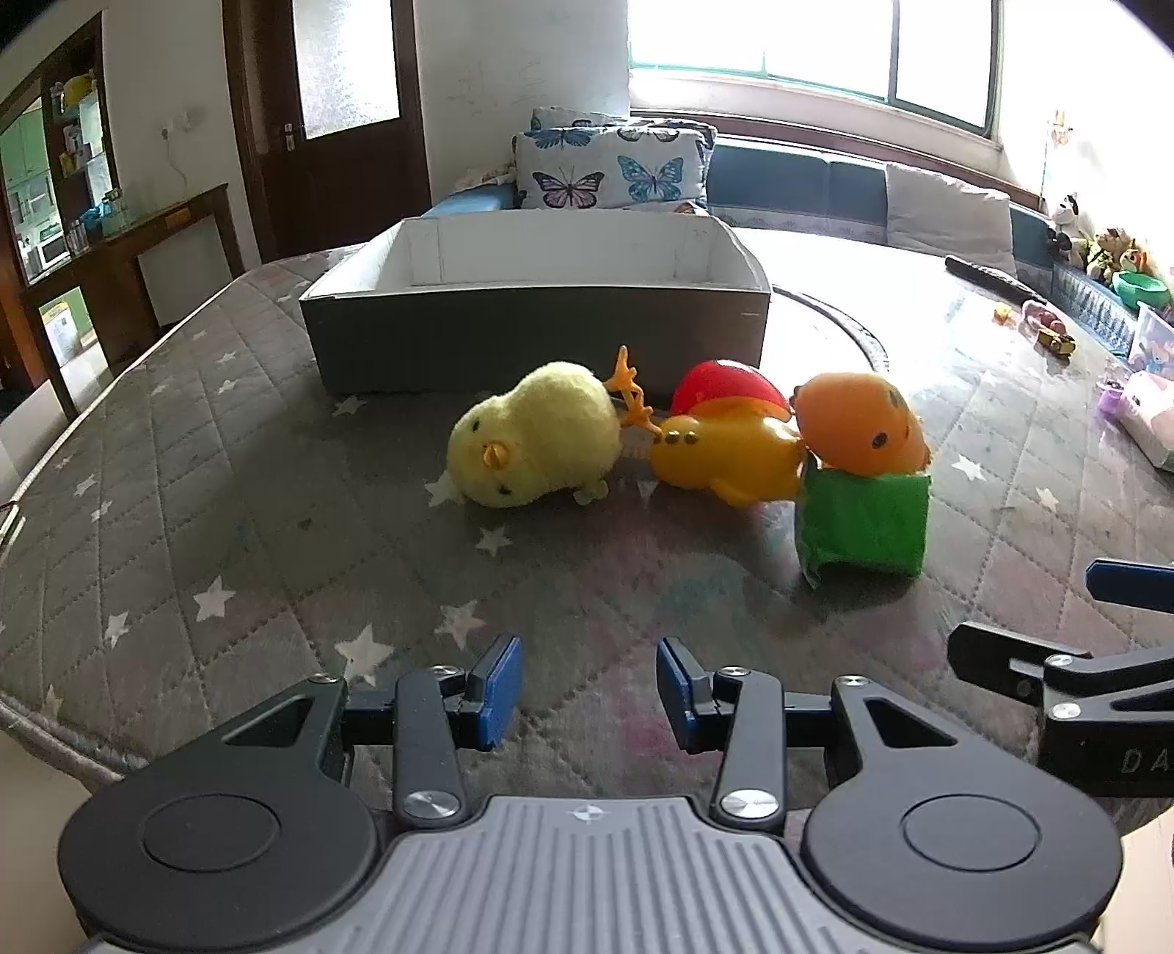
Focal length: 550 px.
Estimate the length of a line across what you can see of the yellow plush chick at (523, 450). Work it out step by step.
Physical span ≈ 9.1 cm
Edges: (449, 480), (642, 405)
Span in the image = √((642 - 449)² + (480 - 405)²) = 207 px
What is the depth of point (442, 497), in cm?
25.4
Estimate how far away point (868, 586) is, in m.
0.209
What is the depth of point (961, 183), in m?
1.426
